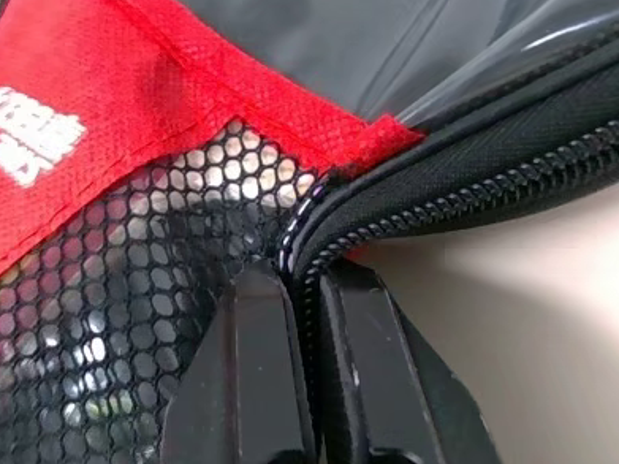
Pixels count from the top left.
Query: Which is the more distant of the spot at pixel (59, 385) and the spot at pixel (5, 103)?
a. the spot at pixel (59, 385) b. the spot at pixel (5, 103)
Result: b
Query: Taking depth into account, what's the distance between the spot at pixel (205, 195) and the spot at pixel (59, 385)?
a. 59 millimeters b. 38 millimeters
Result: b
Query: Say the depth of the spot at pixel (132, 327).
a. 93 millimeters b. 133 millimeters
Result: a
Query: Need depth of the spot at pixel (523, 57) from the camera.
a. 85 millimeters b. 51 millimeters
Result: a
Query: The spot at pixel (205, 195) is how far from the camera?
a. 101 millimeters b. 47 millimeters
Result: a
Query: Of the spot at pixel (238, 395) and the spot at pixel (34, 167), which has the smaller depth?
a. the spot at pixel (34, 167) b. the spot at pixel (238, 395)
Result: b
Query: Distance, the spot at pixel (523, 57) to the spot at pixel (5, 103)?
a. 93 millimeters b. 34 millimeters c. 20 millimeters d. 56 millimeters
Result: a
